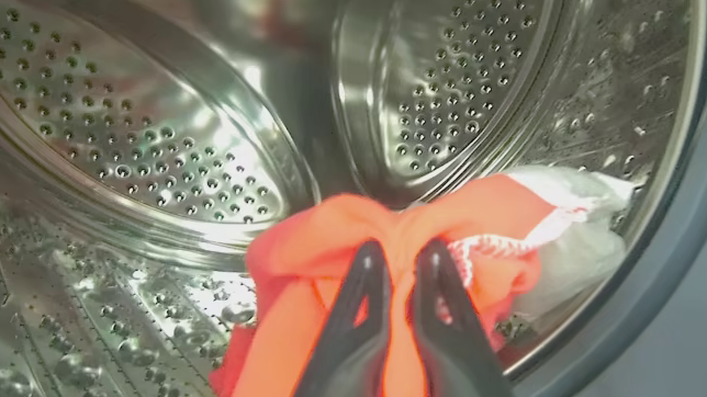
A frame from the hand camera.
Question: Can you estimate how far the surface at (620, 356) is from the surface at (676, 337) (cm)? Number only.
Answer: 2.7

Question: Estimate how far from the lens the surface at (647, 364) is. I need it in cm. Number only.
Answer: 17.6

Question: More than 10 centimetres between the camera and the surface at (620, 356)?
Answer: Yes.

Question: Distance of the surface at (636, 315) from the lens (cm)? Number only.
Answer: 18.5

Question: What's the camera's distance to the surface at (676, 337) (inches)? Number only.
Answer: 6.5

